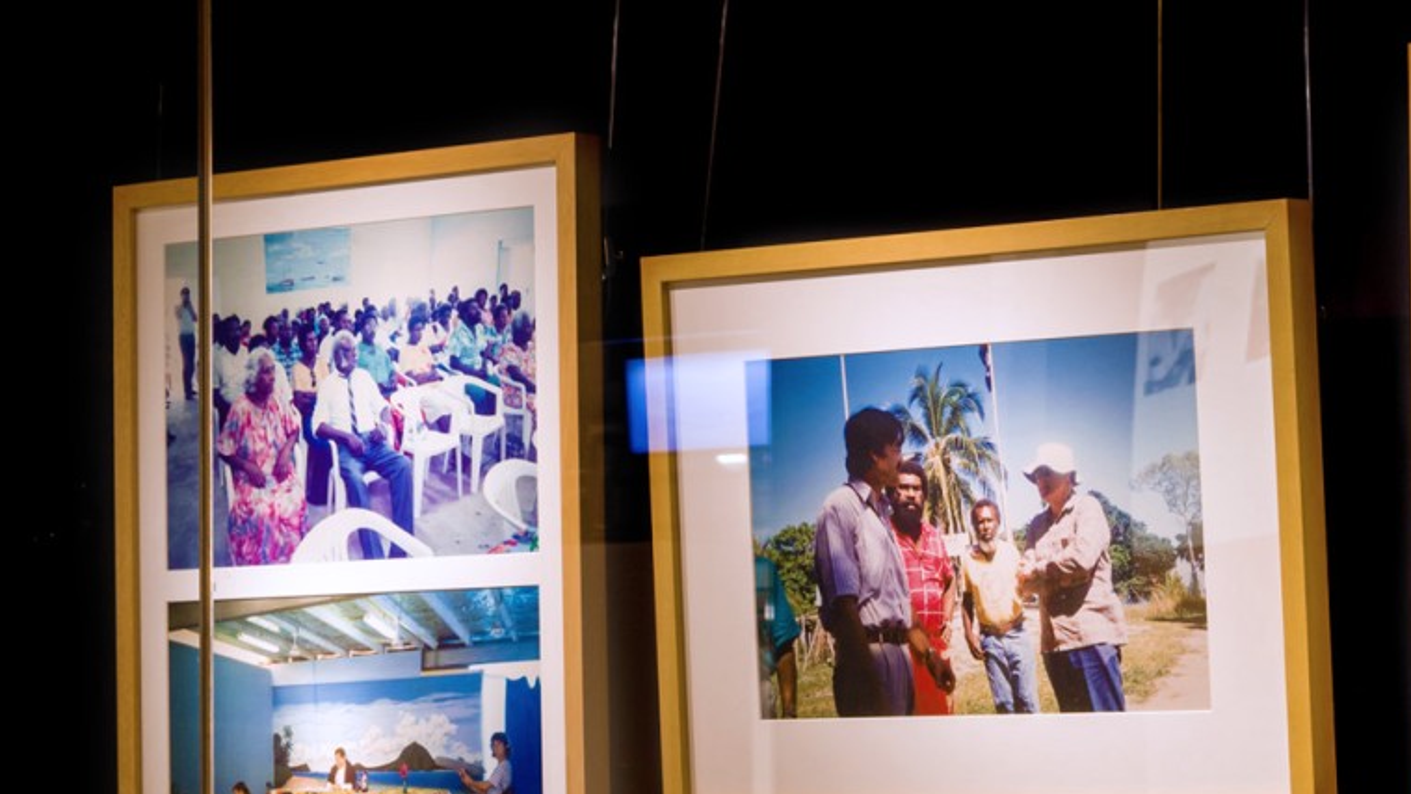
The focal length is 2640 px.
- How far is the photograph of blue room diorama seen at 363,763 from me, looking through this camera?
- 1.90 m
